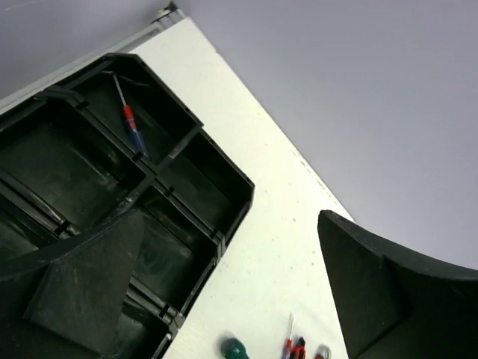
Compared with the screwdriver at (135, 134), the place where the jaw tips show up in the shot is lower.
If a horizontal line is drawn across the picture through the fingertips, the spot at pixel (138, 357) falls below it.
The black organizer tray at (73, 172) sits 32.8 centimetres from the gripper's fingertips.
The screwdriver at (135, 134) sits 33.5 centimetres from the gripper's fingertips.
